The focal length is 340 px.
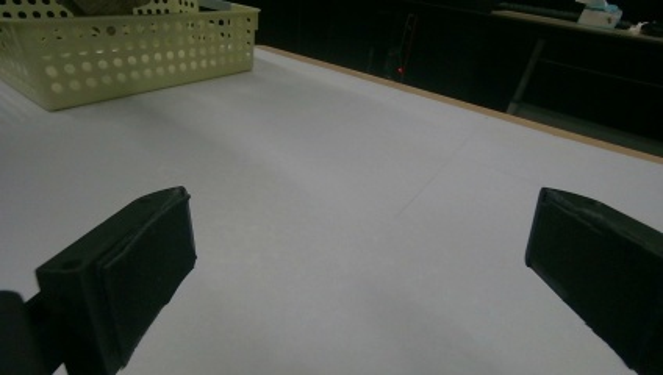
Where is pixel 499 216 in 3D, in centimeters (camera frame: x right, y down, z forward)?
(12.9, 2.2, 25.9)

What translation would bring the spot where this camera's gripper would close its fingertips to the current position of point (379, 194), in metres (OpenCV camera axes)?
(0.029, -0.001, 0.153)

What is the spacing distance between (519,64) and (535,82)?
101mm

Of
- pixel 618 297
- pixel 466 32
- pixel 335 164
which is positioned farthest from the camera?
pixel 466 32

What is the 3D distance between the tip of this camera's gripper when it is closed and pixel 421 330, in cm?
9.4

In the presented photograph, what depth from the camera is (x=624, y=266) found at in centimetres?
6.5

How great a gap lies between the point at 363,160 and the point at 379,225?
0.091m

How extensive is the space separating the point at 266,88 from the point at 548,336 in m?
0.394

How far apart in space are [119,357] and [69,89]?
366 mm

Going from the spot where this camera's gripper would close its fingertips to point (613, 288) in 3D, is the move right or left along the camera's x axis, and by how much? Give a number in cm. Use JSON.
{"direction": "right", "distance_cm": 4.8}

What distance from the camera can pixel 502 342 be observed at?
0.551ft

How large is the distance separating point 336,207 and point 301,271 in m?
0.067

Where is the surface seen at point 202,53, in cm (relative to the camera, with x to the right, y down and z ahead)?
(-16.2, -16.8, 42.6)

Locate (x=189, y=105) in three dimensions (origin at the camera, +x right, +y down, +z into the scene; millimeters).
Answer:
(-154, -89, 370)

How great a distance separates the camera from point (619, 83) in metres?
1.319

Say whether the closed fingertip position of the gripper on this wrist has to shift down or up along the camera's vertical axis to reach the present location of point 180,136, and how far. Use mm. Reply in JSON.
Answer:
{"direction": "up", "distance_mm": 53}

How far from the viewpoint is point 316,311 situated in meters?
0.172

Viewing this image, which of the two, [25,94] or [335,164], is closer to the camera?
[335,164]

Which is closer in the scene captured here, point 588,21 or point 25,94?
point 25,94

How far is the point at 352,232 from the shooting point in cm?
22.6

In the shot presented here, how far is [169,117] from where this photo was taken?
1.115 ft

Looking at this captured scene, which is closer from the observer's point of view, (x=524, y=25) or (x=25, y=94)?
(x=25, y=94)

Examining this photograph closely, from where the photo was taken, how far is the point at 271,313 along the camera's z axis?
0.551 ft

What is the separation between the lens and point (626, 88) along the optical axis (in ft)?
4.314

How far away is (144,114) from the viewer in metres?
0.341

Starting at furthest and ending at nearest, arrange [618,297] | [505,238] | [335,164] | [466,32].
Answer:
[466,32]
[335,164]
[505,238]
[618,297]

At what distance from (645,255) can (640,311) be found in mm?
11
